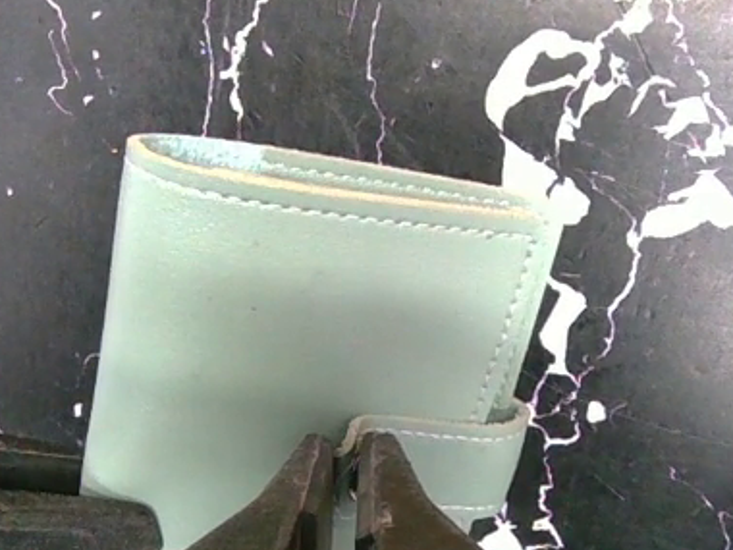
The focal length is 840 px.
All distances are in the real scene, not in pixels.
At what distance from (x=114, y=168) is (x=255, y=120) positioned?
0.034 meters

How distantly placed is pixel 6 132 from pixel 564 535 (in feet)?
0.490

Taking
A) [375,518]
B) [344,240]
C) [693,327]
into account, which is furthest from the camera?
[693,327]

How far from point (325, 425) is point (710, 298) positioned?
7.7cm

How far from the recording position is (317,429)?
148 mm

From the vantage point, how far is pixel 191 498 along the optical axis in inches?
5.95

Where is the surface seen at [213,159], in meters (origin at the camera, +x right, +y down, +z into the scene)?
(-0.025, -0.018, 0.139)

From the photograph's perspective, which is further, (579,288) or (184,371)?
(579,288)

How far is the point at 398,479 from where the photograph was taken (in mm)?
115

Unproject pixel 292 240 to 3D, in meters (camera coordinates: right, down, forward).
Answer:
(-0.012, -0.005, 0.136)

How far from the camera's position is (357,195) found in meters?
0.135

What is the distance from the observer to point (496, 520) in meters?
0.180

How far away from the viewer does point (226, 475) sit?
150 mm

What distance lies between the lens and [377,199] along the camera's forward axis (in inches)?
5.33

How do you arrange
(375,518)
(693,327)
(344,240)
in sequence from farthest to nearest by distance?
(693,327) → (344,240) → (375,518)

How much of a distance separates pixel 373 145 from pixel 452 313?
1.63 inches

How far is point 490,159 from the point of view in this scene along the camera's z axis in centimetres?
16.2

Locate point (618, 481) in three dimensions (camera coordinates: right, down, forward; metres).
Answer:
(0.053, 0.043, 0.171)

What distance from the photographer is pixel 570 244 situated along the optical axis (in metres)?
0.162

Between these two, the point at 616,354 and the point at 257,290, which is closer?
the point at 257,290

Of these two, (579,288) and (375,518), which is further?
(579,288)

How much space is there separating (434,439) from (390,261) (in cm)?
3.4
